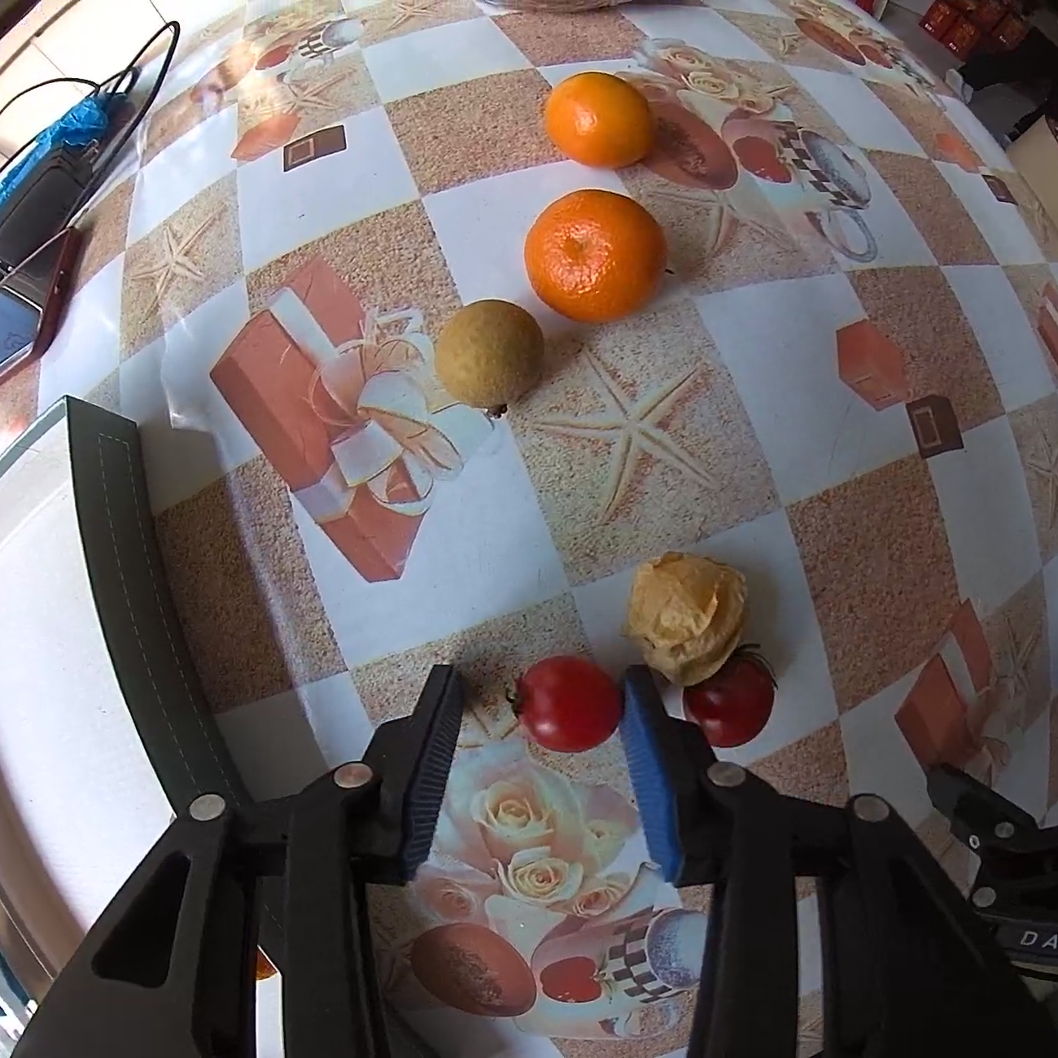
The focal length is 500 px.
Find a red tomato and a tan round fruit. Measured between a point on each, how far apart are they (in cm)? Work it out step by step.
Red tomato: pixel (566, 699), depth ≈ 11.0 cm
Tan round fruit: pixel (489, 347), depth ≈ 10.5 cm
Offset in the image plane ≈ 8.1 cm
Depth offset = 11.0 - 10.5 = 0.5 cm
Total distance = √(offset in the image plane² + depth offset²) = √(8.1² + 0.5²) = 8.1 cm
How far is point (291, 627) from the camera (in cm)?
12.6
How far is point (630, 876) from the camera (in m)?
0.125
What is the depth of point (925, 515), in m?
0.128
